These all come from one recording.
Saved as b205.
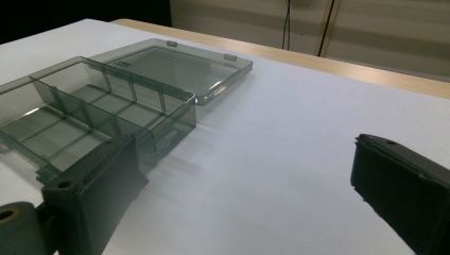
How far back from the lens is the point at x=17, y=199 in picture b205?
189 millimeters
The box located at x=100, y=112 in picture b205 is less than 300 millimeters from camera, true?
Yes
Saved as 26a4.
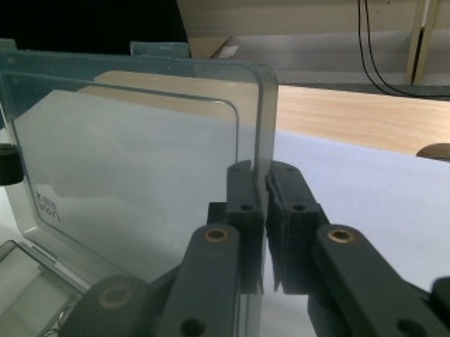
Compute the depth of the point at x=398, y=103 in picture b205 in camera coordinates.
287 millimeters
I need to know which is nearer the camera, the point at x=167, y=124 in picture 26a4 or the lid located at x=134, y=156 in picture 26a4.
The point at x=167, y=124 in picture 26a4
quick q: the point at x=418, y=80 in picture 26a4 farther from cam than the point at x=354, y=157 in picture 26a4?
Yes
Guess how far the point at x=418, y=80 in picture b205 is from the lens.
376 millimeters
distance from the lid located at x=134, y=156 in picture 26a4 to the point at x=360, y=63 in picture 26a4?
1443 millimeters
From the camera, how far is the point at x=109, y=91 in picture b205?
310 millimeters
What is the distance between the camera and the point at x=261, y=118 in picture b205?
268 millimeters
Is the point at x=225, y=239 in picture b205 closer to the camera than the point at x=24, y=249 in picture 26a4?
Yes
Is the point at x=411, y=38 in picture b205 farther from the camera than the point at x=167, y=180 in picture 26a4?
Yes
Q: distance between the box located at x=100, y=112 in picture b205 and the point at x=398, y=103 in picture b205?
344 millimeters
